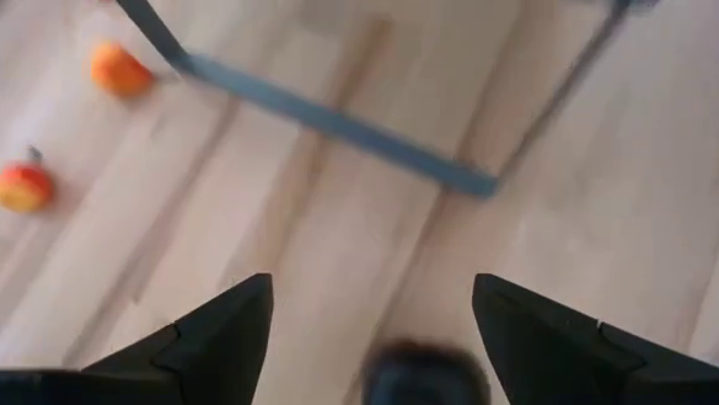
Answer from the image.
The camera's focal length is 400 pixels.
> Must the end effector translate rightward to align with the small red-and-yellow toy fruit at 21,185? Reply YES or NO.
NO
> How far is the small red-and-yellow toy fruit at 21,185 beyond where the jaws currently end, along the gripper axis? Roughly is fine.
14 centimeters
